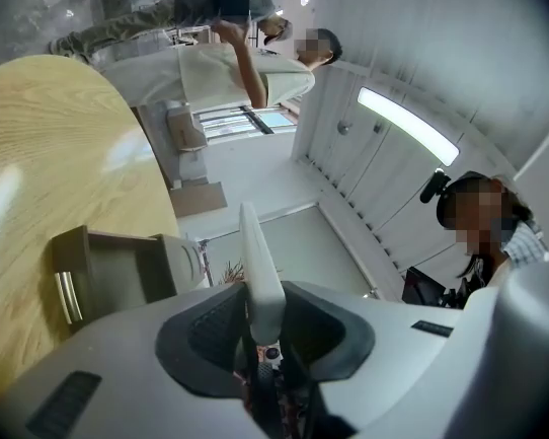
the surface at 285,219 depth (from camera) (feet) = 8.2
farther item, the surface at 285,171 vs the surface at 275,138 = surface at 275,138
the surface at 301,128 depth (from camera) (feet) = 8.1
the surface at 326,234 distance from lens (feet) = 8.0
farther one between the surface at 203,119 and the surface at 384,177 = surface at 203,119
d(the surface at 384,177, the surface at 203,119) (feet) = 18.0
